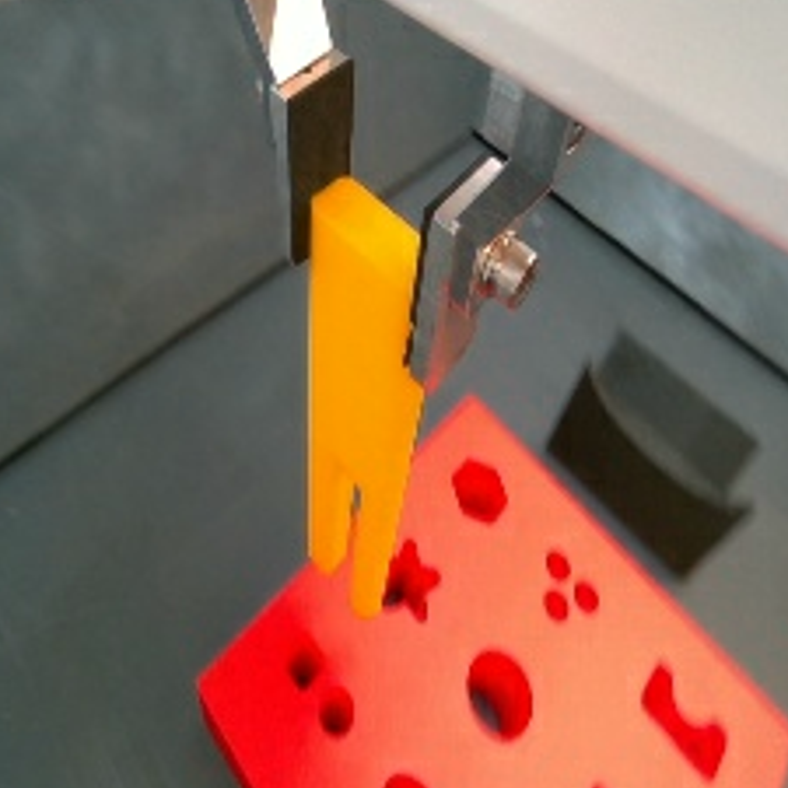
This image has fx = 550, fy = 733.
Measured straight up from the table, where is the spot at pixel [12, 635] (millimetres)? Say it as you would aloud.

zero millimetres

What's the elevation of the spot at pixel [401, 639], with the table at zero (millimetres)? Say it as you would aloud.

forty-nine millimetres

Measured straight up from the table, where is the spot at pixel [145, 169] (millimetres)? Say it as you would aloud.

eighty-three millimetres

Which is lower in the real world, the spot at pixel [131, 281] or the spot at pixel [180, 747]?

the spot at pixel [180, 747]

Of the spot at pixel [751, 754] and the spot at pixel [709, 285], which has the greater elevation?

the spot at pixel [751, 754]

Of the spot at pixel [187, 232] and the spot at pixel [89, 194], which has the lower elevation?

the spot at pixel [187, 232]

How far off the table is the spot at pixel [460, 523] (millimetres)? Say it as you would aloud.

forty-nine millimetres

